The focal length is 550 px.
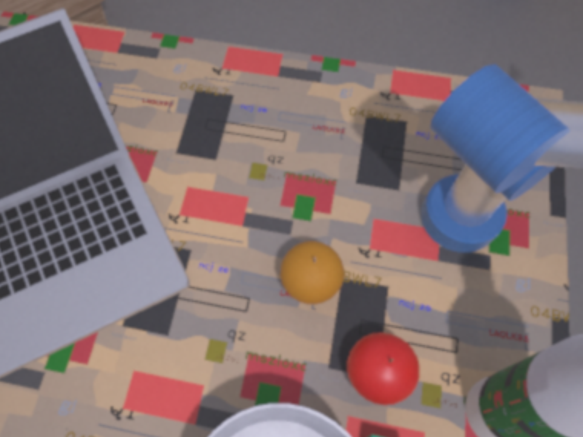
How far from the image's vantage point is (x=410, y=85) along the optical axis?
2.573 ft

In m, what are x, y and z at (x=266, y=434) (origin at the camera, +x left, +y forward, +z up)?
(0.027, 0.566, -0.227)

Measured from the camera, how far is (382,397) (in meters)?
0.55

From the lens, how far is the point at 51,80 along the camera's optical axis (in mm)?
616

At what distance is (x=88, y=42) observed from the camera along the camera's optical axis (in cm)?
79.9

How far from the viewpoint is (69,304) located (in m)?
0.61

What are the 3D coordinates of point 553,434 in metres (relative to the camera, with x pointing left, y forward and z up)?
(-0.210, 0.454, -0.175)

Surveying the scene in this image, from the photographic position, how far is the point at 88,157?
0.68 m

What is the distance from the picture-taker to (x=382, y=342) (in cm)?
55.7

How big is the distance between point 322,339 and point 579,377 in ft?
0.90

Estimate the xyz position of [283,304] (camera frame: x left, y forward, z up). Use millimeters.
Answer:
(10, 635, -100)

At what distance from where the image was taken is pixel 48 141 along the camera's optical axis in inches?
25.51

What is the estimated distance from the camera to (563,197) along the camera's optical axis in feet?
2.34
